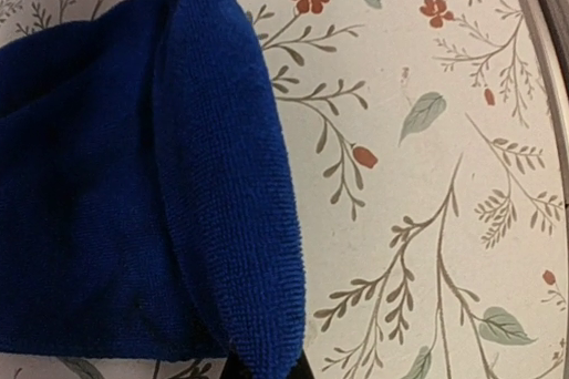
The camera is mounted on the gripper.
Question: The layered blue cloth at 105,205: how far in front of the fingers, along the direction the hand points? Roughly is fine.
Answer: 5 centimetres.

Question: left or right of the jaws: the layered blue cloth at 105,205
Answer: Left.

